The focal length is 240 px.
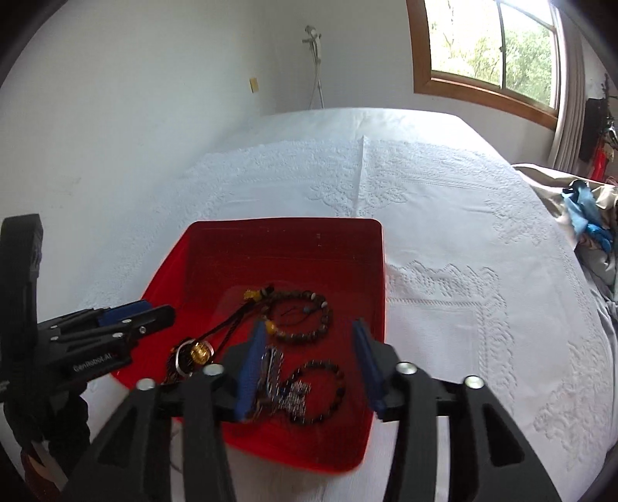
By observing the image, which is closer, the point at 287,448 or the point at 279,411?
the point at 287,448

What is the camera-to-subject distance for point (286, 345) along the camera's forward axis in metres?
0.233

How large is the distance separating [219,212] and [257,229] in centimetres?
19.1

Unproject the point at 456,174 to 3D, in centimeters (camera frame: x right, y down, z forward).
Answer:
(31.1, -18.9, 40.4)

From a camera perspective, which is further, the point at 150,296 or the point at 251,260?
the point at 251,260

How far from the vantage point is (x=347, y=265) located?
0.286 meters

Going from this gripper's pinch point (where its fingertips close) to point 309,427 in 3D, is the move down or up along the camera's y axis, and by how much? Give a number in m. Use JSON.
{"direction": "down", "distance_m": 0.107}

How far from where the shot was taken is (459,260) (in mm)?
263

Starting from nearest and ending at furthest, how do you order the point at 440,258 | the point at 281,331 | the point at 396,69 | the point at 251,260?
1. the point at 281,331
2. the point at 440,258
3. the point at 251,260
4. the point at 396,69

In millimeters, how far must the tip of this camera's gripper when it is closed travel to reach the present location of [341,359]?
105

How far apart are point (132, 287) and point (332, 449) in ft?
1.310

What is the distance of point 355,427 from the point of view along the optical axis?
0.167 metres

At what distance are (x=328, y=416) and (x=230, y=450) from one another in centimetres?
10.0

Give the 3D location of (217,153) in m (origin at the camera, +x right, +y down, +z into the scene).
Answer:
(-0.309, -0.374, 0.699)

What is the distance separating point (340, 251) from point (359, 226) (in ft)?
0.148

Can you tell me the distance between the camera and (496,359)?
0.563 feet

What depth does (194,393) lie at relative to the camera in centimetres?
6.2

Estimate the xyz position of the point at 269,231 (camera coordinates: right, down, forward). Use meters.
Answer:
(-0.048, -0.040, 0.282)

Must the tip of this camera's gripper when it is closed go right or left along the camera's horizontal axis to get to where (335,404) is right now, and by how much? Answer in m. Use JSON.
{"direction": "right", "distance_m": 0.022}

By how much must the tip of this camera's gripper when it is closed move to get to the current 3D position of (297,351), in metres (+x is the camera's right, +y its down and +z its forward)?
(-0.013, 0.051, 0.097)

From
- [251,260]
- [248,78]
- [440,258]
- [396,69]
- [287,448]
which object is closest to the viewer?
[287,448]

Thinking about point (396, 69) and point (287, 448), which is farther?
point (396, 69)

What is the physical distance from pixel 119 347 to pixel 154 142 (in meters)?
0.732

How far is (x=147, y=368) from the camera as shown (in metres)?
0.216

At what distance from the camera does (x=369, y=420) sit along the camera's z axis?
0.121m

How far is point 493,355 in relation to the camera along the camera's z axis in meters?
0.176

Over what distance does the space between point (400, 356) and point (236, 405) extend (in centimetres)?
18.2
